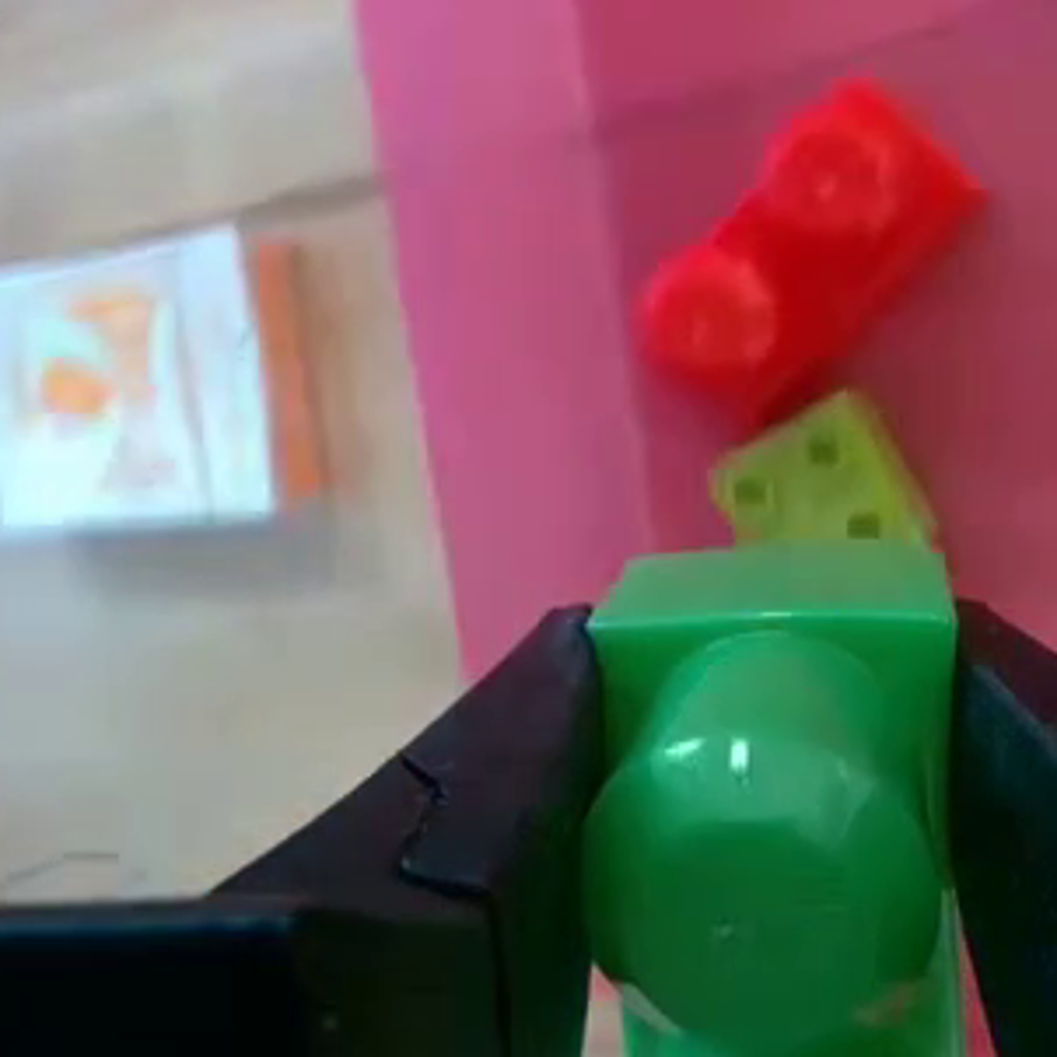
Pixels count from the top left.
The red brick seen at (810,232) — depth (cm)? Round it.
Around 19 cm.
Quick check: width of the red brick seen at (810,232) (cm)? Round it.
Around 4 cm.
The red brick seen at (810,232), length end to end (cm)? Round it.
Around 6 cm.
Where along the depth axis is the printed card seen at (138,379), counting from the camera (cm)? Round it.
Around 27 cm.
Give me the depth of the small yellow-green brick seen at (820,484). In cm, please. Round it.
Around 21 cm.
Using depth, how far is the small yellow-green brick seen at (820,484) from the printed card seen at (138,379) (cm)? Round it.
Around 17 cm.
